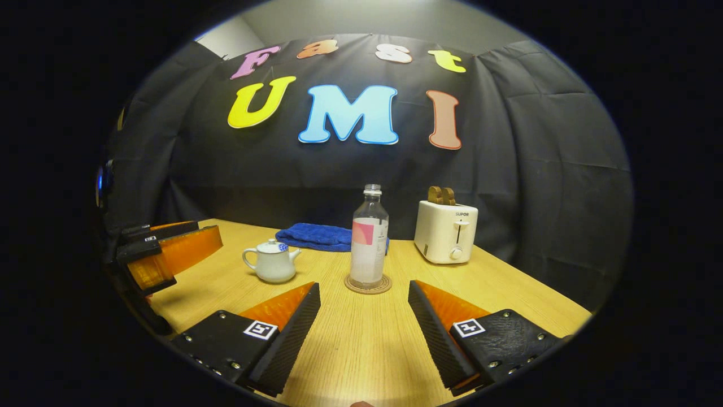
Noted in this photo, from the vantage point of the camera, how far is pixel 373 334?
0.167 meters

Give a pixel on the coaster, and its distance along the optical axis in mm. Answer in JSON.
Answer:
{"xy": [368, 284], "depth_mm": 282}

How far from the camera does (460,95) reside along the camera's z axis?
584 mm

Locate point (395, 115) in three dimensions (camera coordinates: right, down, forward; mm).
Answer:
(125, -407, 597)

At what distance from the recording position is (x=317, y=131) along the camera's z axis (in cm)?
59.1

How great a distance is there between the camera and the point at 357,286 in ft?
0.942

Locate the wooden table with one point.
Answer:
(361,350)

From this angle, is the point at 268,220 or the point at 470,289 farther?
the point at 268,220

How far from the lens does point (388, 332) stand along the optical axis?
172 millimetres

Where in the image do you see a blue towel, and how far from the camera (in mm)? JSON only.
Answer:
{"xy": [310, 236], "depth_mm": 492}

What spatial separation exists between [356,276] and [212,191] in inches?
29.69

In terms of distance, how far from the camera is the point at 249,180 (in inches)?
24.47

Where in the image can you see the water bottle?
(369,237)

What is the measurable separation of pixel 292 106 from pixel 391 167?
49.3 cm

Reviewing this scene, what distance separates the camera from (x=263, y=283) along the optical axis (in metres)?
0.261

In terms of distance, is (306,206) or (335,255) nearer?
(335,255)

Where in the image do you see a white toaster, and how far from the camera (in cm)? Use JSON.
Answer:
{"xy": [446, 232], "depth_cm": 37.9}

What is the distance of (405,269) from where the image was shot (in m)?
0.375

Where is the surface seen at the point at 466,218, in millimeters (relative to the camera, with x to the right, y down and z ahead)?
(241, 26, 366)

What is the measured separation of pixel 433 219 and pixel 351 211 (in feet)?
0.997

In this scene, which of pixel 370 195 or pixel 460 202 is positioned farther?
pixel 460 202
